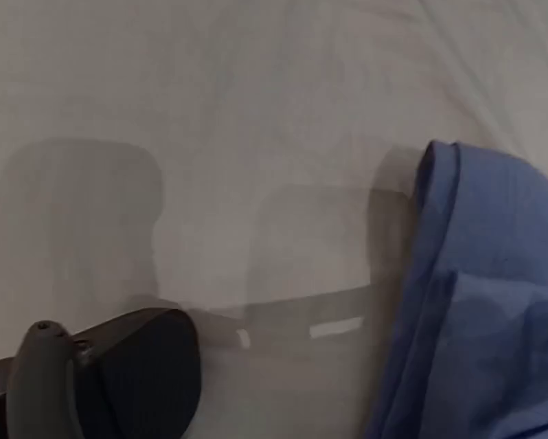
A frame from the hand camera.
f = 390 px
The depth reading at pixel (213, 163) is 4.5 inches.
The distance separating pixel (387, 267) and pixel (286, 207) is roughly 1.5 inches.
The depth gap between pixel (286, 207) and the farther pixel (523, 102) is 1.6 inches.
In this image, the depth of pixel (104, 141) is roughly 4.2 inches.
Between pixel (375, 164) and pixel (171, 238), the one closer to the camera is pixel (171, 238).
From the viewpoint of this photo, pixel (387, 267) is 4.8 inches away.
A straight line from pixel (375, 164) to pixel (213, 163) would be 2.1 inches long.
